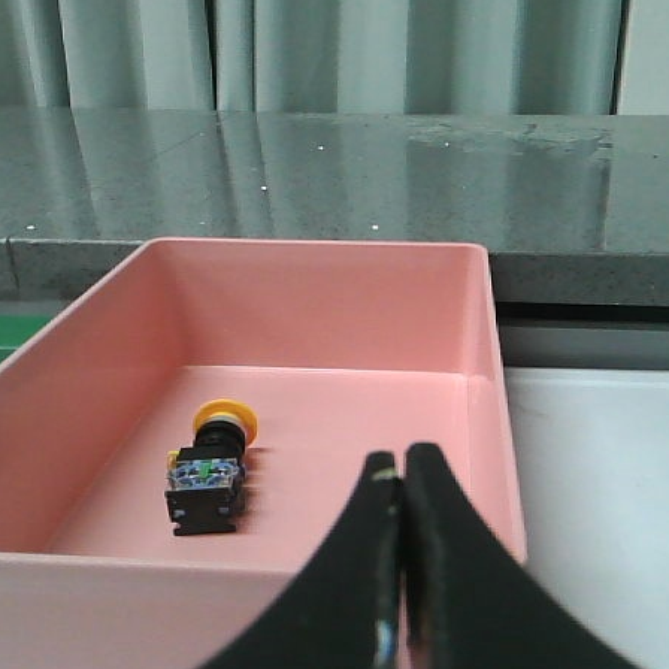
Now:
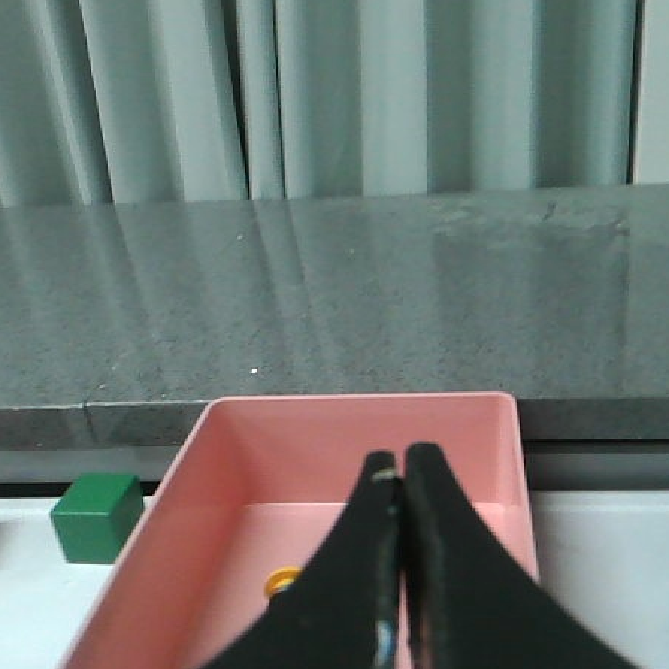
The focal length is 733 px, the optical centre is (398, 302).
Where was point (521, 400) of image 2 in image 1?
[494, 255]
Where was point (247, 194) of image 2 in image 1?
[213, 107]
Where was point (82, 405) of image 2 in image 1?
[5, 240]
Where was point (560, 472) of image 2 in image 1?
[530, 343]
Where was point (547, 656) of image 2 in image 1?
on the gripper
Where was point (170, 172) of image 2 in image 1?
[133, 81]
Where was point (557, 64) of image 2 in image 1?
out of view
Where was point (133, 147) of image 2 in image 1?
[94, 49]
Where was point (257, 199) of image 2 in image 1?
[223, 110]
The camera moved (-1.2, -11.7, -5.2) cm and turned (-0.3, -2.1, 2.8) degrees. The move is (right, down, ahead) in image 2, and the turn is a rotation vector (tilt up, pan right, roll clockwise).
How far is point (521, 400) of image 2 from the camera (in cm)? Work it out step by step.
Same point in image 1: (494, 255)
Lens distortion: small
Corrected for the turn = (494, 255) rotated by (0.3, 2.1, -2.8) degrees = (519, 246)
Disparity in y = 246 - 400 = -154 px
Pixels from centre = 246 - 302 = -56 px
Depth = (focal length × move down - pixels from centre × move ahead) / disparity = (733 × (-11.7) - (-56) × (-5.2)) / (-154) = (-8576.1 - 291.2) / (-154) = -8867.3 / (-154) = 57.6 cm
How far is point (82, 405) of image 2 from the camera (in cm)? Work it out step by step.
Same point in image 1: (5, 240)
Lens distortion: small
Corrected for the turn = (5, 240) rotated by (0.3, 2.1, -2.8) degrees = (36, 256)
Disparity in y = 256 - 405 = -149 px
Pixels from centre = 256 - 302 = -46 px
Depth = (focal length × move down - pixels from centre × move ahead) / disparity = (733 × (-11.7) - (-46) × (-5.2)) / (-149) = (-8576.1 - 239.2) / (-149) = -8815.3 / (-149) = 59.2 cm
